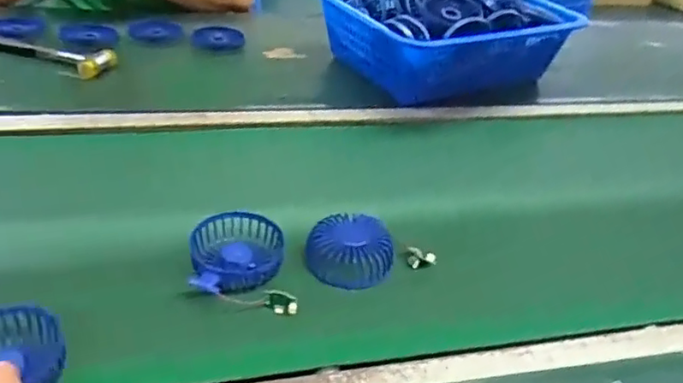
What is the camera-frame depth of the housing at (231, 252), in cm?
58.4
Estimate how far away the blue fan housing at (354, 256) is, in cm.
62.1
